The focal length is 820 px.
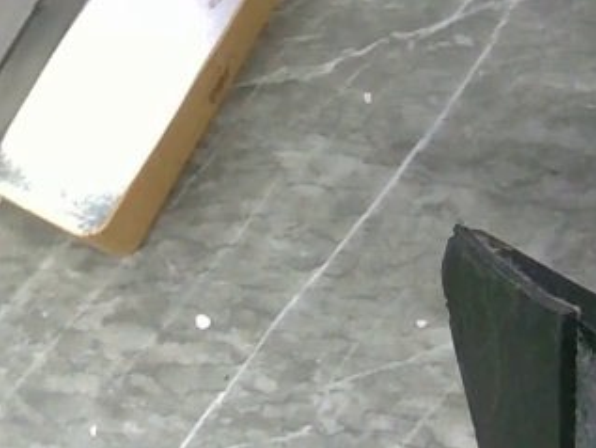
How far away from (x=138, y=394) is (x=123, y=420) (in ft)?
0.043

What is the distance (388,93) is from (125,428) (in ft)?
0.644

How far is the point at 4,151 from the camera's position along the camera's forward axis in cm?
39.7

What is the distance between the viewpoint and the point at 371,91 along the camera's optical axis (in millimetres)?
392

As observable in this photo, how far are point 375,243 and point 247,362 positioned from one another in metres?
0.078

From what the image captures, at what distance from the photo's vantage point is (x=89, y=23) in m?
0.407

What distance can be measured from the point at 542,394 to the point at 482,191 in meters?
0.280

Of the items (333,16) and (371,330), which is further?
(333,16)

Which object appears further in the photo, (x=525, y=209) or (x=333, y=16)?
(x=333, y=16)

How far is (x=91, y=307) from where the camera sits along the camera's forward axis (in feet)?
1.251

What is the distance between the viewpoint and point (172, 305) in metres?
0.379

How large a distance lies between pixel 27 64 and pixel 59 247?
97 millimetres

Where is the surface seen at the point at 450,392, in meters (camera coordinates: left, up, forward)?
(-0.064, -0.071, 0.363)

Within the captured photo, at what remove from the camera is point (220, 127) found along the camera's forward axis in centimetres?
39.5

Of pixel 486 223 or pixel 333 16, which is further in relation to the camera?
pixel 333 16

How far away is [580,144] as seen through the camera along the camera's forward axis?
0.380 m

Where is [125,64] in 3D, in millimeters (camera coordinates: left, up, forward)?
(88, 80, 402)

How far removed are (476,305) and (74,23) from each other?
33.1cm

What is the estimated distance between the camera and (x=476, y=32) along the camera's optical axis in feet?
1.293

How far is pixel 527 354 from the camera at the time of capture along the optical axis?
0.110 meters

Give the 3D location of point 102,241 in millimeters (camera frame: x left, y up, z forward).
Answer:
(86, -8, 353)
